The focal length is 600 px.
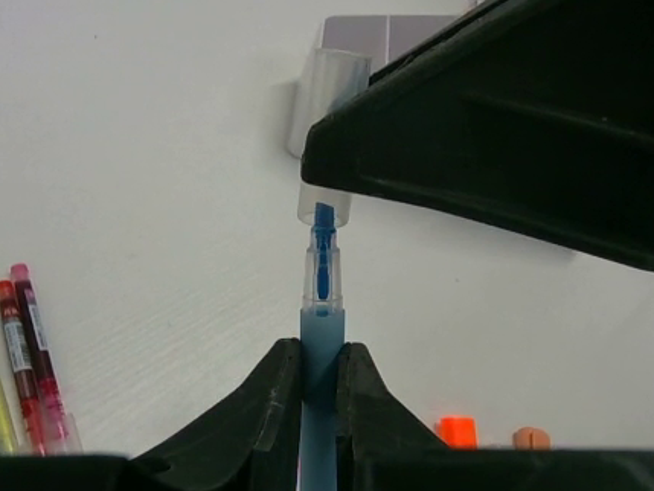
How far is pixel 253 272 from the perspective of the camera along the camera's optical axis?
1.378ft

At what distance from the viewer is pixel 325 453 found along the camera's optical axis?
137 millimetres

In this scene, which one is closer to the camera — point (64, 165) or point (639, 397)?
point (64, 165)

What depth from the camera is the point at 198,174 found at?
0.45 meters

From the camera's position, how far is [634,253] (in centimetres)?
11.8

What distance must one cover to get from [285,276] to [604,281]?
31.1 centimetres

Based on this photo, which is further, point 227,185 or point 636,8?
point 227,185

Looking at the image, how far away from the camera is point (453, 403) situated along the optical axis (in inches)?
16.55

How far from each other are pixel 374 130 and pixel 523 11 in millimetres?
35

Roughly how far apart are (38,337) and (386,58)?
311 millimetres

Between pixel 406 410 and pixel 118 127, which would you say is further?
pixel 118 127

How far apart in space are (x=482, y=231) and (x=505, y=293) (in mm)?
62

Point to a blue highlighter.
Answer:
(320, 420)

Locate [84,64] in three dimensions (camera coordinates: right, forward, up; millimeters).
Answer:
(-183, 463, 136)

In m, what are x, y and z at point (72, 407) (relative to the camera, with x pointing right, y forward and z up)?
(-0.144, 0.333, -0.092)

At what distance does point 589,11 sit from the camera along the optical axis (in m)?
0.11

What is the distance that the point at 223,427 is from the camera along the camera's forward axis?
9.0cm

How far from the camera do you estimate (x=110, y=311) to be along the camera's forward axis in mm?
370
